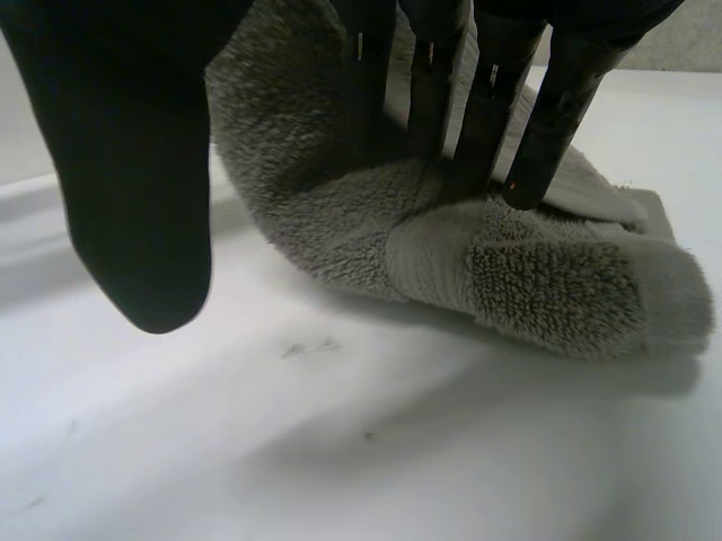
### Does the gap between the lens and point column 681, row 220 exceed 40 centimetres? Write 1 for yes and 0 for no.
0

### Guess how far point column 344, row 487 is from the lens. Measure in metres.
~0.136 metres

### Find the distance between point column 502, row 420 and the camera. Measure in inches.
~5.9 inches

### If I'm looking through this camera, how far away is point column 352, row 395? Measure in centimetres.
~16.6 centimetres

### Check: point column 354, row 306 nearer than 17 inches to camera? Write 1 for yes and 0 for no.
1

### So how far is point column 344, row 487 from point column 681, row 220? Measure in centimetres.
~23.9 centimetres

